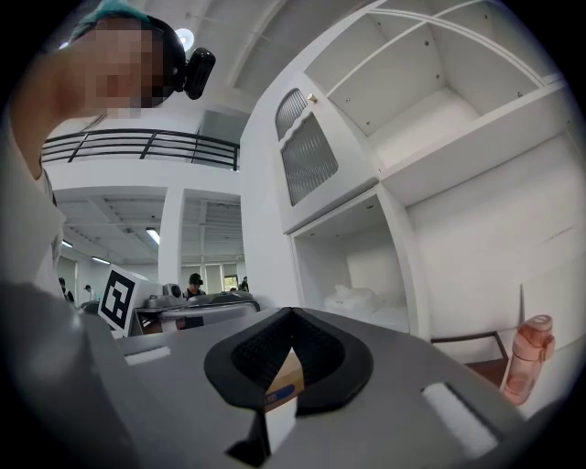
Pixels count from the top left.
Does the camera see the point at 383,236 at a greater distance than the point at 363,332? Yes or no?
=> yes
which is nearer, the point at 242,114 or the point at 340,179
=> point at 340,179
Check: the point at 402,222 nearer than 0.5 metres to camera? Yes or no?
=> yes
